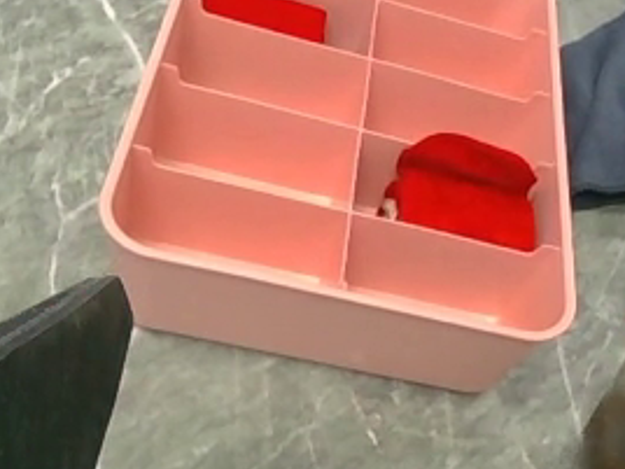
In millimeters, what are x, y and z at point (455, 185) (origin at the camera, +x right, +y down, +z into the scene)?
(82, -28, 512)

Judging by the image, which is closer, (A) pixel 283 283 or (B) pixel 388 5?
(A) pixel 283 283

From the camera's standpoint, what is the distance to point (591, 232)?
1.965ft

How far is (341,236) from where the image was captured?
476 mm

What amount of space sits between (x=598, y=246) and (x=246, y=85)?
253 mm

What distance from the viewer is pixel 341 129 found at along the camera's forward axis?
511 millimetres

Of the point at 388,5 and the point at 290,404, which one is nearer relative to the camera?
the point at 290,404

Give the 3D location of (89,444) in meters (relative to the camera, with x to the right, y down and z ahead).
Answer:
(-0.032, 0.031, 0.139)

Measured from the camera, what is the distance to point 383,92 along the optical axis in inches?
22.20

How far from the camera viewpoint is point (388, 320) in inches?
17.31

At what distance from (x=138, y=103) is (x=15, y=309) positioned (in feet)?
0.398

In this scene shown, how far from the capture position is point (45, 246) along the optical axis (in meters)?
0.504

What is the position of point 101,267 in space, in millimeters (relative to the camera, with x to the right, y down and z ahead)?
(-111, 17, 505)

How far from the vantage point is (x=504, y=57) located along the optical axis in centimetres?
60.2

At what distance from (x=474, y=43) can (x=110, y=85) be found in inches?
9.27

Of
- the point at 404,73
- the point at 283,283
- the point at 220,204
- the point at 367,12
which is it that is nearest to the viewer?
the point at 283,283

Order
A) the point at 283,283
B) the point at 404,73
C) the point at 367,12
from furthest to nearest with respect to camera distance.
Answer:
the point at 367,12, the point at 404,73, the point at 283,283

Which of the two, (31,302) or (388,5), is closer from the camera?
(31,302)

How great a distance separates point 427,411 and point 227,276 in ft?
0.476

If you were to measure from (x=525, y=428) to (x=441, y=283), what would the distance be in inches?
3.65

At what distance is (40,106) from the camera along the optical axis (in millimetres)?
557

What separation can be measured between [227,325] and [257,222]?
57mm

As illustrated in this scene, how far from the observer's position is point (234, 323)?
46.6 cm
